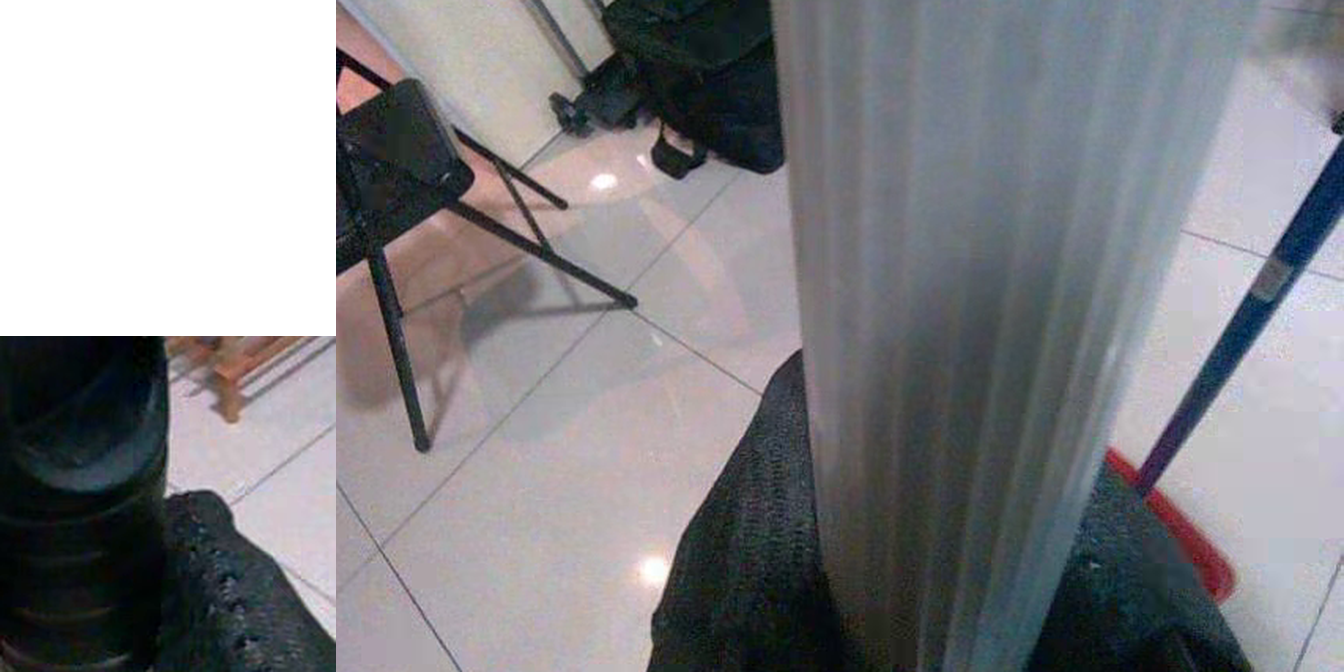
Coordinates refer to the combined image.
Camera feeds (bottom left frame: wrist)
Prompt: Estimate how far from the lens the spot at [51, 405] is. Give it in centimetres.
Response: ~6.7 centimeters

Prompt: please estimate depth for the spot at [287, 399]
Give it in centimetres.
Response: ~105.9 centimeters

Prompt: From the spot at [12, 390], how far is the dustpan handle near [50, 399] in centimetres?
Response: ~0.4 centimeters

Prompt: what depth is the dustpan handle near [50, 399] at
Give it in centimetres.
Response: ~6.6 centimeters

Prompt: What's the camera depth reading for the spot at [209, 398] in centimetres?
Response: ~108.1 centimeters

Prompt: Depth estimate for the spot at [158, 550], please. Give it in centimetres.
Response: ~8.6 centimeters

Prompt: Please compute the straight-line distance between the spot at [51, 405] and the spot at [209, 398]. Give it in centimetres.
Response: ~102.8 centimeters

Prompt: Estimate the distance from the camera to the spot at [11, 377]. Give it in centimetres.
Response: ~6.3 centimeters

